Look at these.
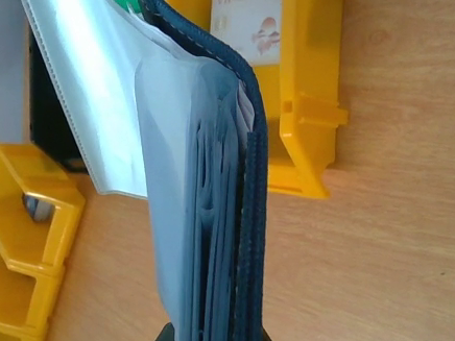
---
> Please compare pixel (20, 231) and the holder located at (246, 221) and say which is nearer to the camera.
holder located at (246, 221)
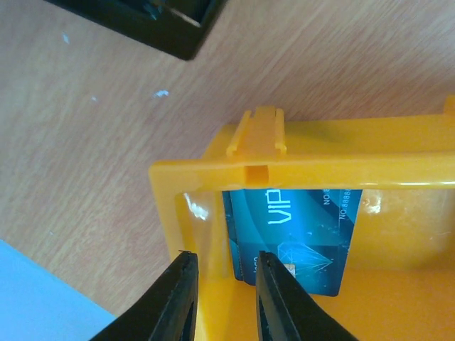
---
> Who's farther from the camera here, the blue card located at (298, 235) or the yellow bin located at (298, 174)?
blue card
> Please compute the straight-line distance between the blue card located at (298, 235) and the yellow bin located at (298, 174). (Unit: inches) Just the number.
3.0
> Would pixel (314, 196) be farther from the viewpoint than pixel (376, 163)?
yes
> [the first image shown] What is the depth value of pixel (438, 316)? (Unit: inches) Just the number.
10.1
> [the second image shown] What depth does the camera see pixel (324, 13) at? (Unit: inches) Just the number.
5.0
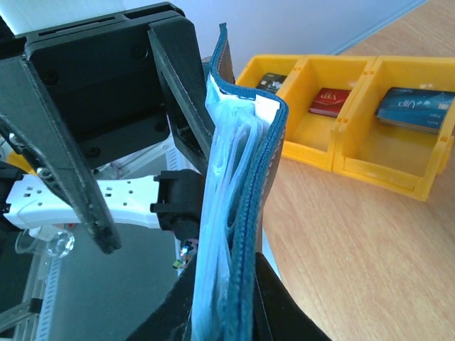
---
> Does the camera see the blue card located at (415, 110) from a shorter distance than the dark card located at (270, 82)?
yes
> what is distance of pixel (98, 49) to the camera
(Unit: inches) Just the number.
4.6
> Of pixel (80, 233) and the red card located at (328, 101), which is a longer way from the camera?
pixel (80, 233)
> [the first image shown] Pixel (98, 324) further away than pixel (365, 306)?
yes
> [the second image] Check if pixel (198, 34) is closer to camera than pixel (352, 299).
yes
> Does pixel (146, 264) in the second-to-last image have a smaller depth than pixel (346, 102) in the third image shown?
yes
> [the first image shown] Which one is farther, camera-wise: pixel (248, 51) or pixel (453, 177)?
pixel (248, 51)
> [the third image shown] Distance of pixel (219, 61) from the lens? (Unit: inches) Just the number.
4.5
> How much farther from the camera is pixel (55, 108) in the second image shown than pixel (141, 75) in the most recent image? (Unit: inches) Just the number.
1.5
